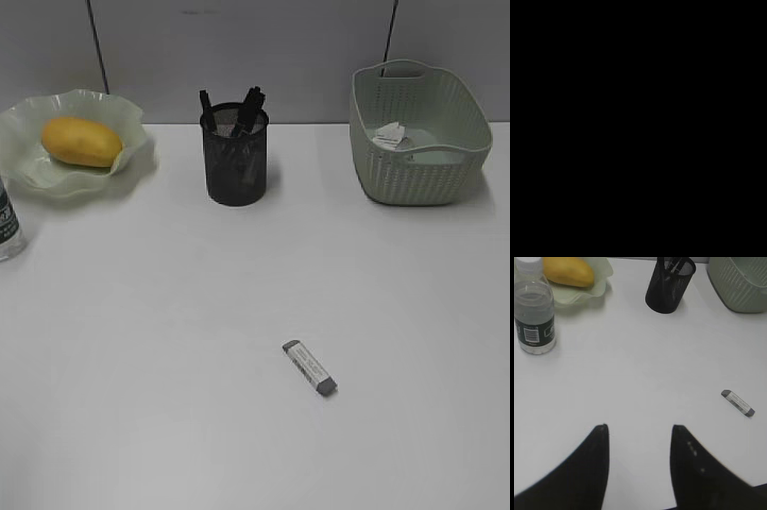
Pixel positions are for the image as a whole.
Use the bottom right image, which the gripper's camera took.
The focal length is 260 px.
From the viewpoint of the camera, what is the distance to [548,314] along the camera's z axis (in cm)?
38.0

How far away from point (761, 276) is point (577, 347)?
52.0 cm

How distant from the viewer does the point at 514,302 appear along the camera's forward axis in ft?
1.16

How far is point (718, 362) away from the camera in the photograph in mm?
534

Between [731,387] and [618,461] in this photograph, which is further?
[731,387]

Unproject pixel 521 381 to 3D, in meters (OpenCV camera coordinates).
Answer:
(-0.189, -0.003, 0.408)

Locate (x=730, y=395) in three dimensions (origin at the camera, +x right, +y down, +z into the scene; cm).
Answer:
(16.7, 2.3, 48.6)

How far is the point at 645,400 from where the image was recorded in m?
0.45

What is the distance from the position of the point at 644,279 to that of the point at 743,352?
28.5 cm

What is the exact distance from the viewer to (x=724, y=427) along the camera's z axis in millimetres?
457

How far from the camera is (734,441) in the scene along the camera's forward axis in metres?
0.45

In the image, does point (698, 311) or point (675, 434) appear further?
point (698, 311)

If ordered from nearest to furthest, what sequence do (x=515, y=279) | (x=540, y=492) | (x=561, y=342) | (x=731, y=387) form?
1. (x=540, y=492)
2. (x=515, y=279)
3. (x=561, y=342)
4. (x=731, y=387)

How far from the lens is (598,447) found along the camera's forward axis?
0.10m

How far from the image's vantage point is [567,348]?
1.515 feet

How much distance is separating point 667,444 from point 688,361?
7.11 inches

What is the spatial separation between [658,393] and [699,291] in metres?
0.33
